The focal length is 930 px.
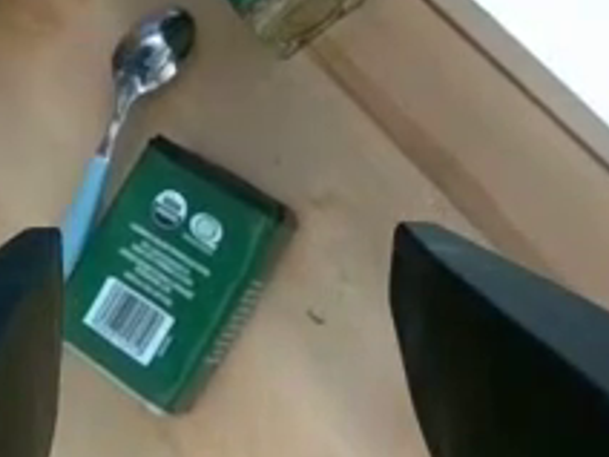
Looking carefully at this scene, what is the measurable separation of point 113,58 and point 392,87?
0.355 ft

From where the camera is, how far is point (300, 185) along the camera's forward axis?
349mm

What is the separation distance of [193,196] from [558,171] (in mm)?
123

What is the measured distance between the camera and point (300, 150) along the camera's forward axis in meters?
0.350

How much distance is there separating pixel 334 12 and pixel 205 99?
0.060 m

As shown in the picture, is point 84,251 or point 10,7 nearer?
point 84,251

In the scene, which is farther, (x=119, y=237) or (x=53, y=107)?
(x=53, y=107)

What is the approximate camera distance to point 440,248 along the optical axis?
0.107 meters

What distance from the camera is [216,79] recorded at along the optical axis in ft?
1.182

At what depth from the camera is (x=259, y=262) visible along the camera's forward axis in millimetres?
322

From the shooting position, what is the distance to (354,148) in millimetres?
346

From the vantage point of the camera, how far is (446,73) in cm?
34.1

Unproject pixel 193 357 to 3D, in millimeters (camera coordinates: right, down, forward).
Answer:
(-38, 43, 320)

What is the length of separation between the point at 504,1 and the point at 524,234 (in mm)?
81

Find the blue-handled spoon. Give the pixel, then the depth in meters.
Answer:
(116, 139), 0.354 meters

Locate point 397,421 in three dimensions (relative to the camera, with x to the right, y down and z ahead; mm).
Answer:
(30, 64, 333)

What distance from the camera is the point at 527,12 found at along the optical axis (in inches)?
13.11

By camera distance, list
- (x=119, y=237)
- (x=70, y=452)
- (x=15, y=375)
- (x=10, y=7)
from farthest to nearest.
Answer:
(x=10, y=7)
(x=70, y=452)
(x=119, y=237)
(x=15, y=375)
